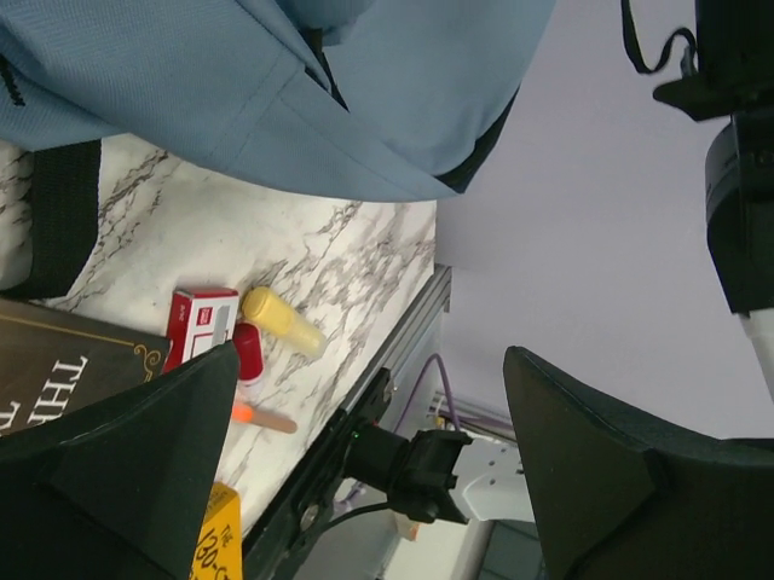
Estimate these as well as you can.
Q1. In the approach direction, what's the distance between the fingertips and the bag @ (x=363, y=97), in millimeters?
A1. 179mm

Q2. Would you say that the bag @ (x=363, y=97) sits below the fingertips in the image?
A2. no

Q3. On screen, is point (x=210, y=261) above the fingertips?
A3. yes

